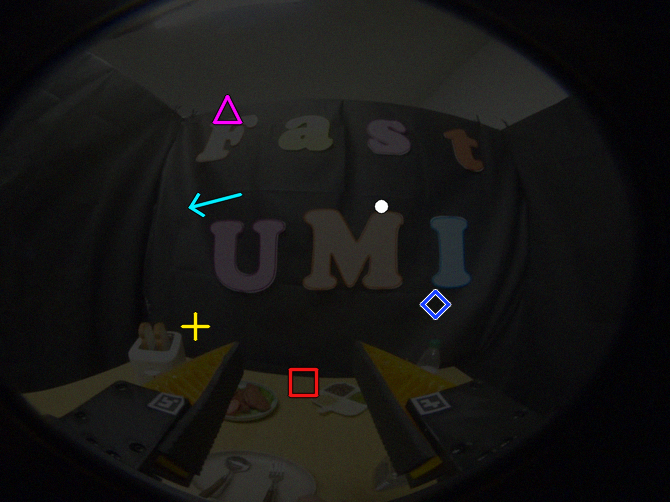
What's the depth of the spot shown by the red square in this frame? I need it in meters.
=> Close to 0.60 m.
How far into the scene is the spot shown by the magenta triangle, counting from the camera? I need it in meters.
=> Close to 0.93 m.
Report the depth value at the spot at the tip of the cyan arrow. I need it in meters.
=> Roughly 0.82 m.
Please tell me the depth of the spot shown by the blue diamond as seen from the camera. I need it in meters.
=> 0.78 m or so.
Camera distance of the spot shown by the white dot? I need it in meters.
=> I'd estimate 0.83 m.
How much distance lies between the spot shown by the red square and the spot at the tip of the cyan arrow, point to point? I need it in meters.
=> approx 0.90 m
